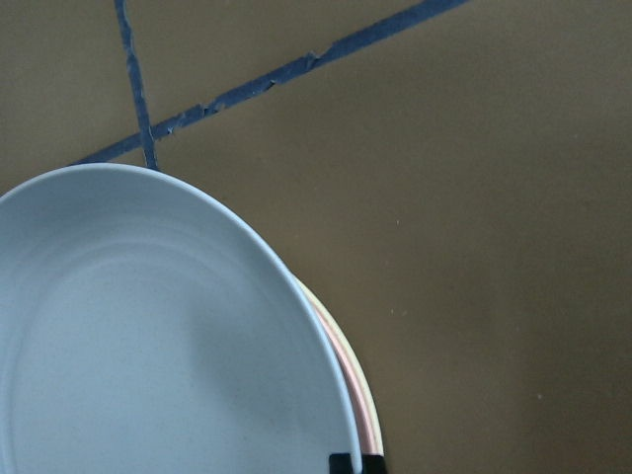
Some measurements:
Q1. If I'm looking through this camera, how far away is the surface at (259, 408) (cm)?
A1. 19.4 centimeters

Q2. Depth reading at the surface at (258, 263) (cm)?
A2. 19.3 centimeters

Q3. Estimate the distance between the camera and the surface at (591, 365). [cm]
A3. 19.8 centimeters

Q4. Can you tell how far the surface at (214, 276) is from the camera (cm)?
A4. 20.0 centimeters

